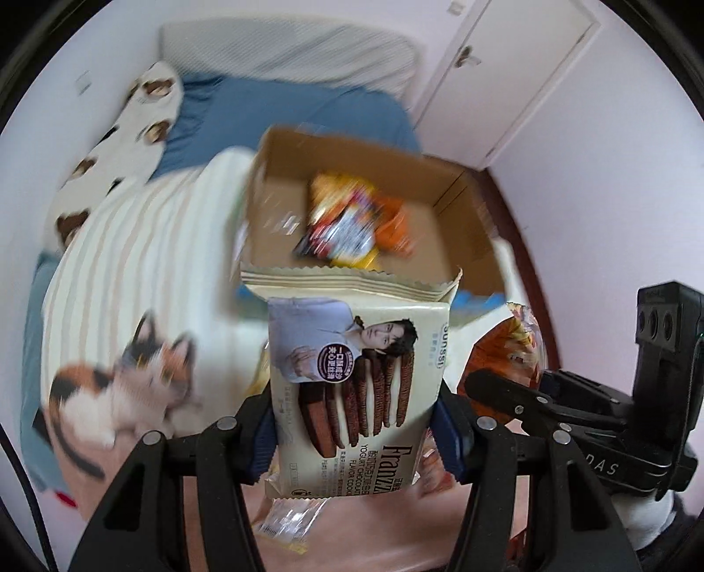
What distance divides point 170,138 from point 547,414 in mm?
1303

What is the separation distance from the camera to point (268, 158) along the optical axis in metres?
0.329

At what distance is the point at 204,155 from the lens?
0.786 meters

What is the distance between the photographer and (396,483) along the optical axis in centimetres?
9.6

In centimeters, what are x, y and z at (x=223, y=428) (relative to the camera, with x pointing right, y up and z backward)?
(-4.0, -4.0, -6.9)

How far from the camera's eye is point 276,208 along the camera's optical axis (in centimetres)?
36.1

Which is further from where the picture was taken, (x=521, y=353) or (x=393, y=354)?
(x=521, y=353)

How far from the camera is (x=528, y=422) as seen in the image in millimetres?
111

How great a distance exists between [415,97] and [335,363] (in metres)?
1.929

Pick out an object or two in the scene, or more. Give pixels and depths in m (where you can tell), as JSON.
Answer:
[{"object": "cat-print pillow", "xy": [132, 131]}, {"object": "cream Franzzi cookie pack", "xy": [352, 378], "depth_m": 0.085}, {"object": "open cardboard box", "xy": [273, 185], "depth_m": 0.373}, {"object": "striped blanket", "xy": [132, 247], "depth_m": 0.266}]

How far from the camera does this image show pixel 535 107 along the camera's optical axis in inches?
52.10

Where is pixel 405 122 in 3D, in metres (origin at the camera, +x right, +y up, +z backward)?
(0.272, 0.940, -1.192)

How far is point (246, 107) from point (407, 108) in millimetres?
1096

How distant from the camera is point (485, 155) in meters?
1.932

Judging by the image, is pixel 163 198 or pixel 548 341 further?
pixel 548 341

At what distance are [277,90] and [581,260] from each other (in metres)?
2.072

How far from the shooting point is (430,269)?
415 mm

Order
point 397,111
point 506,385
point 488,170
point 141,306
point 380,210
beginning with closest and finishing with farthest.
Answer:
1. point 506,385
2. point 141,306
3. point 380,210
4. point 397,111
5. point 488,170
